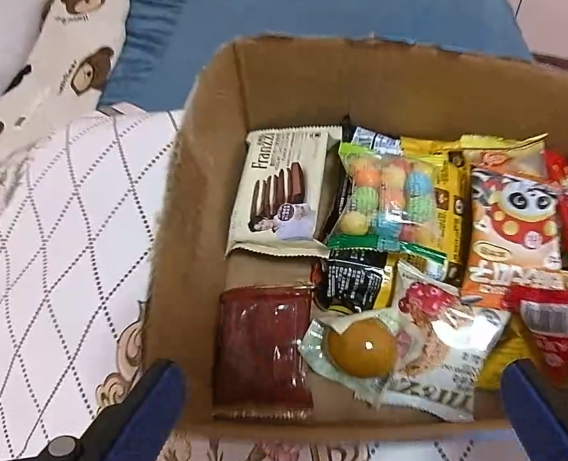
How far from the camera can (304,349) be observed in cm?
24.8

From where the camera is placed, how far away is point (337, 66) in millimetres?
278

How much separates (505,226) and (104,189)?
33.5cm

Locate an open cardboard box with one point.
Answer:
(195, 195)

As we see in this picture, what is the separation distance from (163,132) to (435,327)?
11.45 inches

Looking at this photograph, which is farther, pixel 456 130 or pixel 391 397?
pixel 456 130

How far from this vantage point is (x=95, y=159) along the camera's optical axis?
359 millimetres

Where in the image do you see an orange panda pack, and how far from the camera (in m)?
(514, 227), 0.238 m

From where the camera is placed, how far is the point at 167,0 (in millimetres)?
1141

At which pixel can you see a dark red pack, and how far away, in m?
(263, 355), 0.252 m

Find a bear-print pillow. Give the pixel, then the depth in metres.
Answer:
(68, 45), 0.972 metres

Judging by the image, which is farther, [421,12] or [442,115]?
[421,12]

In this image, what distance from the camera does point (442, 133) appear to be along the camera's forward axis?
0.321m

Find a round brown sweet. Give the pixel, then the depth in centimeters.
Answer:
(361, 349), 22.7 centimeters

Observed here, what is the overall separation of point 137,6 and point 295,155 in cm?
120.9

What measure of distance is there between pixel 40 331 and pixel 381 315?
0.289 metres

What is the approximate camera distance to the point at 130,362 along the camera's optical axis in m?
0.279

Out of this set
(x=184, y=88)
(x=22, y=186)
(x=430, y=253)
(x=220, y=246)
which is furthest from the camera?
(x=184, y=88)

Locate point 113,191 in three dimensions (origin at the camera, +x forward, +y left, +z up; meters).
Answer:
(0.343, 0.156, 0.036)

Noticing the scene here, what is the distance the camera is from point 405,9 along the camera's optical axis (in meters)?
1.011

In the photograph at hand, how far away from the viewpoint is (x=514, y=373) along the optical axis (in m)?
0.093

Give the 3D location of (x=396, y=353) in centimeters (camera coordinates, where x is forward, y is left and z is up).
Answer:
(22.9, -6.7, -7.5)

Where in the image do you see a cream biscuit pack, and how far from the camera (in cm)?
[283, 195], 28.4 cm
